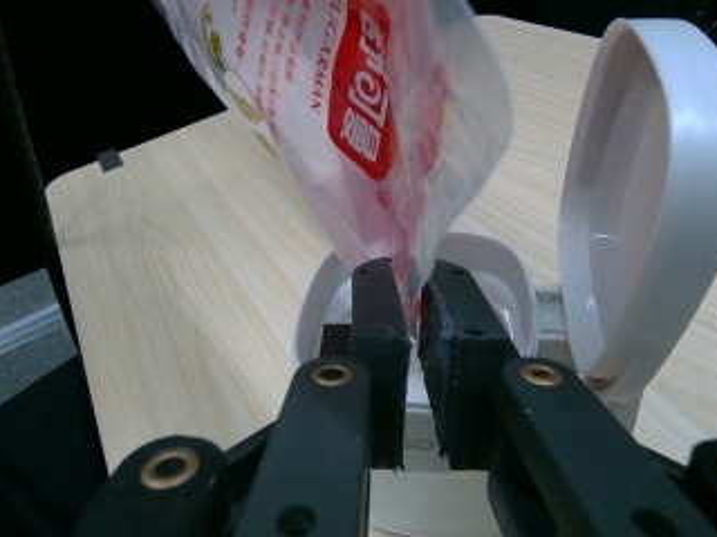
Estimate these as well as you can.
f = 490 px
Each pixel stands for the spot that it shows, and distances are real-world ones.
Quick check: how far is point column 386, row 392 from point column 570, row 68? about 524 millimetres
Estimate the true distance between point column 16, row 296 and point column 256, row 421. about 1357 millimetres
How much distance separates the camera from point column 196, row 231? about 388 millimetres
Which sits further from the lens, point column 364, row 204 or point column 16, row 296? point column 16, row 296
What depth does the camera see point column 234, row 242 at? about 368 millimetres
